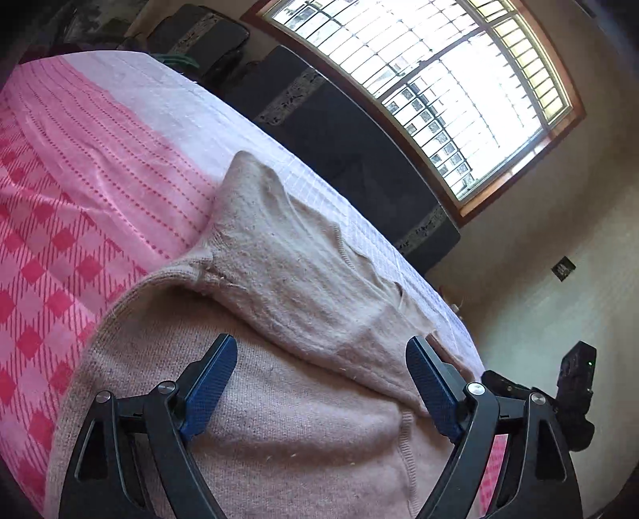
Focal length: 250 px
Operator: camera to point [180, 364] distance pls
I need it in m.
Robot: 0.095
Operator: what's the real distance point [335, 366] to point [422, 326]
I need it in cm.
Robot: 26.8
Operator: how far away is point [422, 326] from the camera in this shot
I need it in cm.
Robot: 37.8
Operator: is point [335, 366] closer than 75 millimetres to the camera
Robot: No.
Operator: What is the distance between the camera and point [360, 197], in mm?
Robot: 1209
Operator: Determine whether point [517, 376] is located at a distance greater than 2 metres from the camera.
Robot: No.
